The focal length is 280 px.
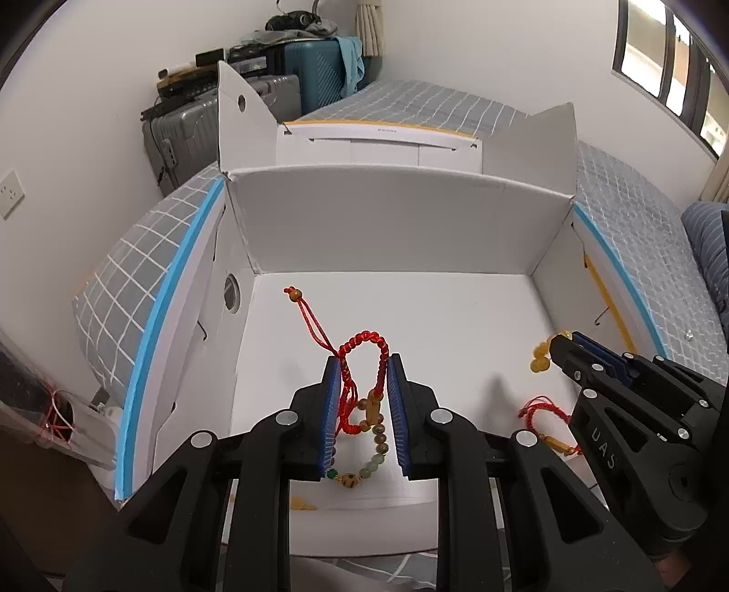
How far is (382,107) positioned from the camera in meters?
0.771

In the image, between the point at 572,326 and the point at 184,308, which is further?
the point at 572,326

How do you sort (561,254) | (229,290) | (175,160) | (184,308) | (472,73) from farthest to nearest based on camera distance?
(472,73)
(175,160)
(561,254)
(229,290)
(184,308)

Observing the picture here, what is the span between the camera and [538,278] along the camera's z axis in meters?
0.293

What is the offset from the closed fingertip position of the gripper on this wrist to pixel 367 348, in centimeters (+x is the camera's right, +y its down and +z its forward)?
(0.4, 0.8, 11.2)

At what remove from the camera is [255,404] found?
206 millimetres

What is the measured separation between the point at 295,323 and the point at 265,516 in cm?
21.7

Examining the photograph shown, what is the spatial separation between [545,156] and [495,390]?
0.278m

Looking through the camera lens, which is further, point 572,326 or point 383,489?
point 572,326

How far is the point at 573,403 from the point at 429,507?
0.575 feet

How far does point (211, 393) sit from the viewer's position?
0.553ft

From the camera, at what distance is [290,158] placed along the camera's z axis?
392mm

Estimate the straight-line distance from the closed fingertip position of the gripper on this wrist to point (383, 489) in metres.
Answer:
0.114

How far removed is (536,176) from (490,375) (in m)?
0.251

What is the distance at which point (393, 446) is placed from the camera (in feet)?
0.627

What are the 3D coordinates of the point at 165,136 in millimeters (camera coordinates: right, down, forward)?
(-474, -391, 460)

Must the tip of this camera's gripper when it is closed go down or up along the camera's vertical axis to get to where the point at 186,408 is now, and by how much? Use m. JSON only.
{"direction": "down", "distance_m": 0.029}

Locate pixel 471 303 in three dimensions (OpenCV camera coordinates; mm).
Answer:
(113, 4, 277)

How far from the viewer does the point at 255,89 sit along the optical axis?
0.566m

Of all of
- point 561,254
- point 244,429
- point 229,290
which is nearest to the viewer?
point 244,429

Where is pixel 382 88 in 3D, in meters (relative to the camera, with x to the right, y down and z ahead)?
(0.077, -0.830, 0.871)

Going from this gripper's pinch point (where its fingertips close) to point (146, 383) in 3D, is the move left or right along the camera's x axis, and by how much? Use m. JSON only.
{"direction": "left", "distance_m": 0.101}

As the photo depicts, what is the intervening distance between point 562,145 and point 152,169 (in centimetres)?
95.9

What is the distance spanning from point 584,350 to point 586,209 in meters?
0.600

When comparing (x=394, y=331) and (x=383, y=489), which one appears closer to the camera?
(x=383, y=489)

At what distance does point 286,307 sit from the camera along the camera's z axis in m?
0.263

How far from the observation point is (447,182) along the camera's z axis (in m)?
0.213
